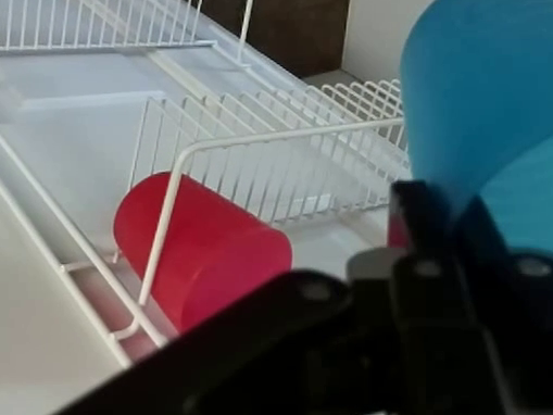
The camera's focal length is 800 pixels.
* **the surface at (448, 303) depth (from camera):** 117 millimetres
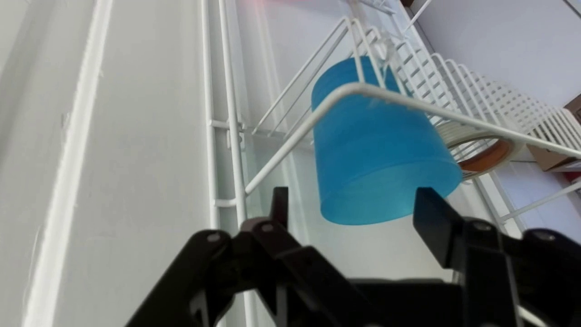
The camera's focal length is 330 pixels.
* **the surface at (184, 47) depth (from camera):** 281 millimetres
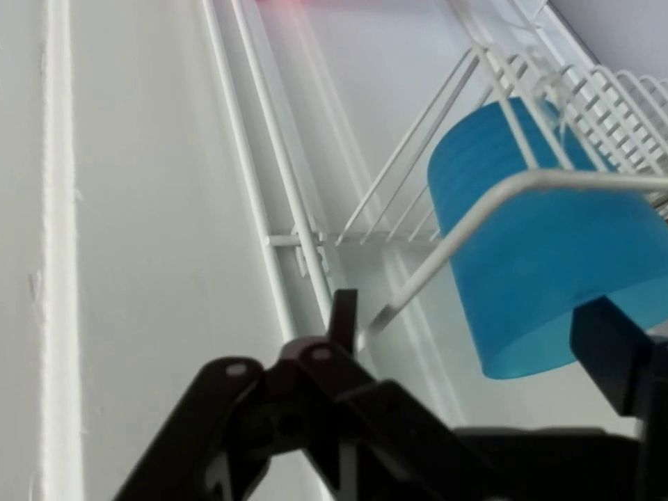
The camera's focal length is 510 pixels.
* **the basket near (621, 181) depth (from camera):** 129 millimetres
